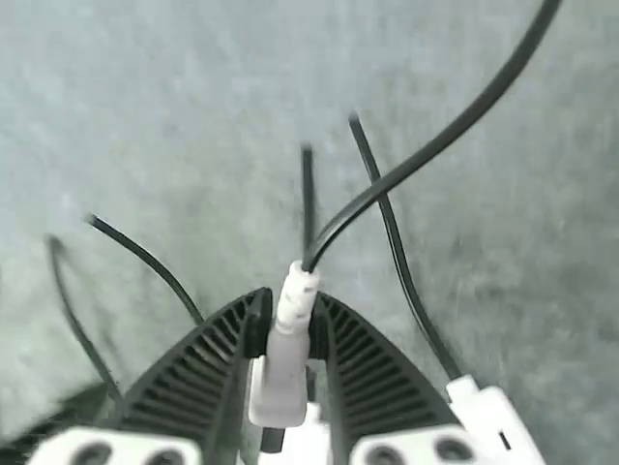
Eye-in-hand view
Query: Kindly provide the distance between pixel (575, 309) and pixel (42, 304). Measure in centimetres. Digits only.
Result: 30.5
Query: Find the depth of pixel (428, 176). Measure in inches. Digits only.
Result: 8.6
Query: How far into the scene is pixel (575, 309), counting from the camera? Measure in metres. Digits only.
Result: 0.182
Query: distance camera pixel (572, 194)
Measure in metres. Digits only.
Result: 0.194
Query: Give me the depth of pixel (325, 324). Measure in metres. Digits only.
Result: 0.119
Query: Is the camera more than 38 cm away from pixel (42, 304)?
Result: no
